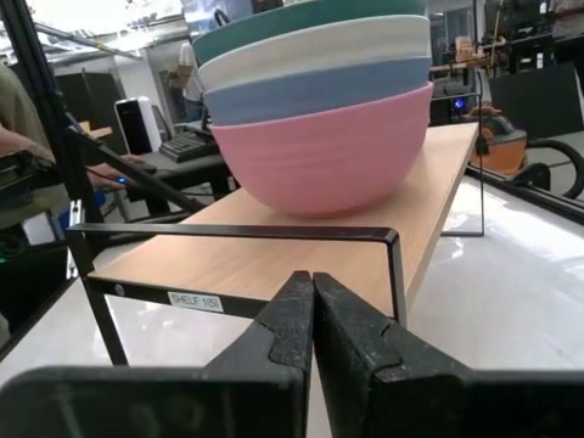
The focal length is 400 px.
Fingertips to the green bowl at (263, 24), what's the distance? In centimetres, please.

Close to 15.6 centimetres.

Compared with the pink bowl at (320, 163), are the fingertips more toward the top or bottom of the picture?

The fingertips are closer to the bottom edge than the pink bowl at (320, 163).

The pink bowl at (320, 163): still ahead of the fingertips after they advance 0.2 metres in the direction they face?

Nope.

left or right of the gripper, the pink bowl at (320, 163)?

Should be right.

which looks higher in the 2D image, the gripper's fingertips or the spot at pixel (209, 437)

The gripper's fingertips are higher in the 2D image.

